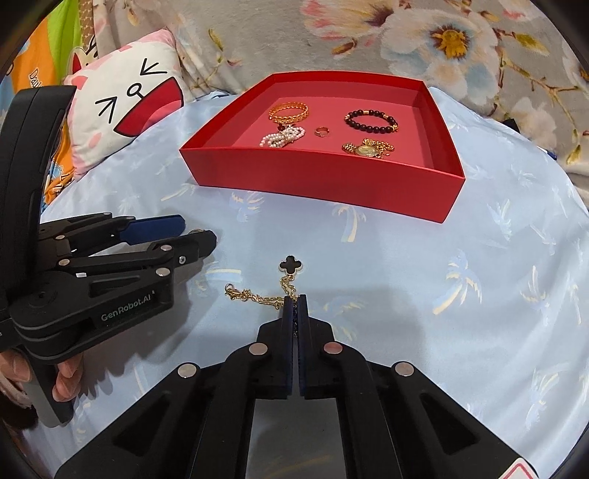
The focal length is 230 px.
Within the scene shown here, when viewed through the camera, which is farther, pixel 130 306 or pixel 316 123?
pixel 316 123

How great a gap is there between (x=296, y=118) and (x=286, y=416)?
1.025ft

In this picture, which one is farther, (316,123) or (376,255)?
(316,123)

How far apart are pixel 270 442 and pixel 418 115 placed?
1.268 feet

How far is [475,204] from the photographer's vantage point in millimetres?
165

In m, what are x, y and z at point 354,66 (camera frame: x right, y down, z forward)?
(0.111, -0.348, 0.324)

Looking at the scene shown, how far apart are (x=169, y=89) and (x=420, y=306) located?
621 millimetres

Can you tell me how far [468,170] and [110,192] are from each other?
48.4cm

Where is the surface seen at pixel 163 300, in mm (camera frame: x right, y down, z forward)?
(-58, 23, 86)

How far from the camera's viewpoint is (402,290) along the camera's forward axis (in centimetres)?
12.9

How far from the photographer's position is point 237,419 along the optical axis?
0.151ft

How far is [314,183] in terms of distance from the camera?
17.2 centimetres

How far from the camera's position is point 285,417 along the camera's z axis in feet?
0.298

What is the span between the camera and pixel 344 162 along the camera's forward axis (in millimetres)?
145

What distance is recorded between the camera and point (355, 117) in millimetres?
263

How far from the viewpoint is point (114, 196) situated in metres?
0.245

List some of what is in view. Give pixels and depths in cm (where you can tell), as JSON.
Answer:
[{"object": "glossy blue cloth", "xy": [460, 295], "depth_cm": 11.9}, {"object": "thin gold chain", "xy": [258, 297]}]

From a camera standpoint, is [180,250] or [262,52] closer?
[180,250]
